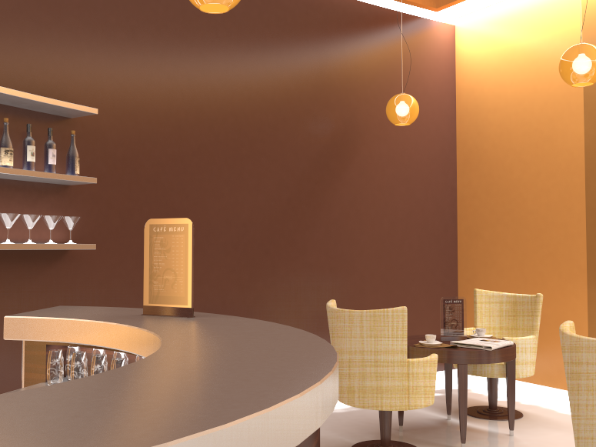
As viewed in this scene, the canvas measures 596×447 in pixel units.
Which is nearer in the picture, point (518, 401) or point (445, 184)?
point (518, 401)

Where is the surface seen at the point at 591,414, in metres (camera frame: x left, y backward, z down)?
(-1.33, -3.14, 0.86)

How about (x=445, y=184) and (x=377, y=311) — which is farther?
(x=445, y=184)

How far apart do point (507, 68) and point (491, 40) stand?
39 centimetres

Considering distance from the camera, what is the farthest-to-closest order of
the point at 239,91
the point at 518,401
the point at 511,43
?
1. the point at 511,43
2. the point at 518,401
3. the point at 239,91

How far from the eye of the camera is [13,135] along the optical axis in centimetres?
408

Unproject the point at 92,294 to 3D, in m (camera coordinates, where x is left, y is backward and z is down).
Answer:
(1.39, -4.59, 0.48)

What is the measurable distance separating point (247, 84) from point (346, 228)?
168 centimetres

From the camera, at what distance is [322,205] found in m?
6.31

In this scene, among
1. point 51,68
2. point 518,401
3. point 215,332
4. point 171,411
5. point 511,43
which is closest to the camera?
point 171,411

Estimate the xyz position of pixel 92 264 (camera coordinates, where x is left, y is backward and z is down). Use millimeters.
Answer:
(1393, -4595, 277)

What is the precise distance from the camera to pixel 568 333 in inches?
129

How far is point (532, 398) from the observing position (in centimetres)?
634

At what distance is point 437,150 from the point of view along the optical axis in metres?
7.24

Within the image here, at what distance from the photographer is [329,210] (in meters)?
6.36

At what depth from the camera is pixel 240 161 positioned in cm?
569

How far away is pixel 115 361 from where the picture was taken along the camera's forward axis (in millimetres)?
2554

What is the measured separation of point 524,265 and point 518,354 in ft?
4.59

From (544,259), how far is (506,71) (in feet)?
6.27

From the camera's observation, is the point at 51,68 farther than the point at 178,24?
No

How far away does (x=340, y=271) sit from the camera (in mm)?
6425

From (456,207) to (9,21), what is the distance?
4889mm

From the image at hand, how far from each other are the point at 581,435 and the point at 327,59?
4.19 metres
